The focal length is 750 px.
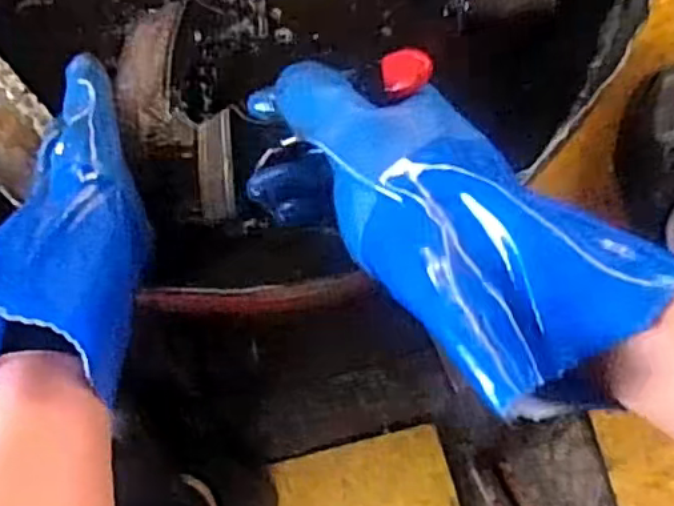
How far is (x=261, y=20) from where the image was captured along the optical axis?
0.52 meters

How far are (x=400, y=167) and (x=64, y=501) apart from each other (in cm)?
21.1

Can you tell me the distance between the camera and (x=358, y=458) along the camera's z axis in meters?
0.80

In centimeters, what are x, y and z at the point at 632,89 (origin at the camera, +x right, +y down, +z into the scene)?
(29.8, -16.7, 80.0)

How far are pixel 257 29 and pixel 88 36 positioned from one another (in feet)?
0.41

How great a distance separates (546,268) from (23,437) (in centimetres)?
24.1

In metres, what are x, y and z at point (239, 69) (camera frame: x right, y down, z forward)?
(-0.070, -0.128, 0.524)

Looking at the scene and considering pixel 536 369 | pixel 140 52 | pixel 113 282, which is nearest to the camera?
pixel 536 369

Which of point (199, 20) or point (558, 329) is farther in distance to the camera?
point (199, 20)

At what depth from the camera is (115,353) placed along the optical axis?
0.39 meters

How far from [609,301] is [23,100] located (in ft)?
1.22

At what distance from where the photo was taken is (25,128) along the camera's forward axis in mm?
473

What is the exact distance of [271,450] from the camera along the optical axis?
0.80m

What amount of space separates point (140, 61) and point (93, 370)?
0.23 metres

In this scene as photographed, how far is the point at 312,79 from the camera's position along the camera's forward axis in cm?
37.5

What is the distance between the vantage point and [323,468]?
2.628 ft

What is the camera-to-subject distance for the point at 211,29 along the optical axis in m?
0.52

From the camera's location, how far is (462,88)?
1.713 ft

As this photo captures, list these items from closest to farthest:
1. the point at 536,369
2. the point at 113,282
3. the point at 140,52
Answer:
the point at 536,369 < the point at 113,282 < the point at 140,52

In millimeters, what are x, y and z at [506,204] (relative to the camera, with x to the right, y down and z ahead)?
(68, -20, 314)

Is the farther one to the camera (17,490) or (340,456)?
(340,456)

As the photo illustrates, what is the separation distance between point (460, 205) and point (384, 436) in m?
0.53

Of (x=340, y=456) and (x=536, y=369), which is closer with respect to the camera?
(x=536, y=369)
